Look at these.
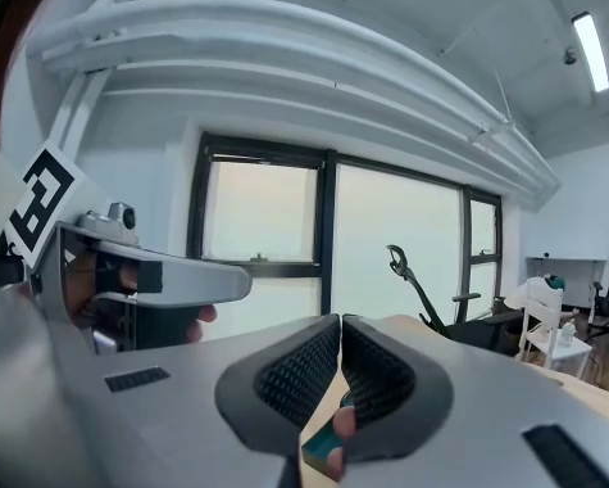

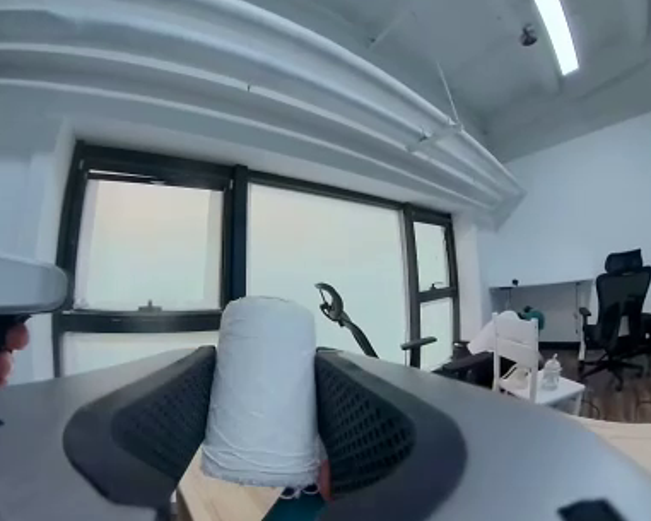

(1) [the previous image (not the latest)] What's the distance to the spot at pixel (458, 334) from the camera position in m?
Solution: 1.004 m
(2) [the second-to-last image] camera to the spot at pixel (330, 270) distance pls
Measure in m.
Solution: 1.366 m
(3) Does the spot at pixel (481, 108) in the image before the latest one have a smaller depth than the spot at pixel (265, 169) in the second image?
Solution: yes
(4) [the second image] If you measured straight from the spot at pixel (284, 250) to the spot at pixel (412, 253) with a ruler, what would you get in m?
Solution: 1.379 m
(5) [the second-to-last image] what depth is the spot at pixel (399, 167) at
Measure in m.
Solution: 1.475 m
